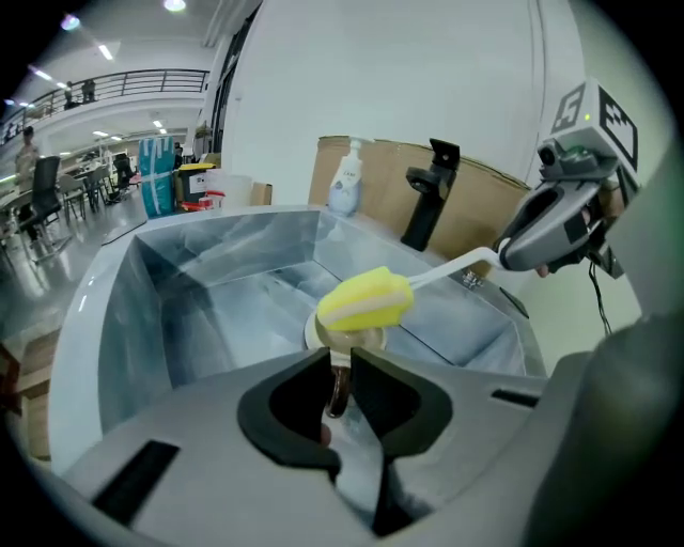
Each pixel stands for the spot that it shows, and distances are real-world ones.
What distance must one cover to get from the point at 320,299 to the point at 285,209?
0.184m

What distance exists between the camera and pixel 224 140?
1278 millimetres

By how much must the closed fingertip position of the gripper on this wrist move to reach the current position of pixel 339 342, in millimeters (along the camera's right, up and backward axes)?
(-11, -19, -47)

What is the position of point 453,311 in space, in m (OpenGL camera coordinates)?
(0.172, -0.062, -0.215)

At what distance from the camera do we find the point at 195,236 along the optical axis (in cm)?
18.6

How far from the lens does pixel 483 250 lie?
0.107m

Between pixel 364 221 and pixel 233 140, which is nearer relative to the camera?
pixel 364 221

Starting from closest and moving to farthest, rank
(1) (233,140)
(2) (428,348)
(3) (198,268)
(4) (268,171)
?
(3) (198,268), (2) (428,348), (4) (268,171), (1) (233,140)

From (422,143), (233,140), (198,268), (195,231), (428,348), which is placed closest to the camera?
(195,231)

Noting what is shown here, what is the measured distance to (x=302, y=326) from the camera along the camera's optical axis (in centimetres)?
23.9

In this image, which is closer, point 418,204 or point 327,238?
point 418,204

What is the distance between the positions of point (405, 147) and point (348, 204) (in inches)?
8.03

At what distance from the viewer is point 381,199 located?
0.393m

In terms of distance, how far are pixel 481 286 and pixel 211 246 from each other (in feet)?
1.473

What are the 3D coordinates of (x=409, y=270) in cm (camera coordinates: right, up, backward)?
(11.0, 0.1, -25.0)

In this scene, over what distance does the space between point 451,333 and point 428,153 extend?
1.216ft

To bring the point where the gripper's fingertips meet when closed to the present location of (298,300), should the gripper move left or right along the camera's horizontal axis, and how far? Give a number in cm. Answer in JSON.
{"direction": "left", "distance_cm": 8.6}

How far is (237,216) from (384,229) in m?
0.283

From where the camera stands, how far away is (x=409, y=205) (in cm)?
34.8

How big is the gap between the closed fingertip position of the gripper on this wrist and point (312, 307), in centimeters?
18.1

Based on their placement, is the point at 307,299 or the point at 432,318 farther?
the point at 307,299

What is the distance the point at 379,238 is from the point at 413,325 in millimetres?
168

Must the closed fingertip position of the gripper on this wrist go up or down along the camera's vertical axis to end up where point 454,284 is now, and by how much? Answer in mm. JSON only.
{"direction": "up", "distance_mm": 34}

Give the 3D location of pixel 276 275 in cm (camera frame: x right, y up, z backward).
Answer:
(-13.9, -0.8, -32.7)

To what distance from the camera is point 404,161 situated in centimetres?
32.6

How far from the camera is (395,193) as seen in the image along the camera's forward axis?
0.362 metres

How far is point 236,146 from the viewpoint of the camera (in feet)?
3.453
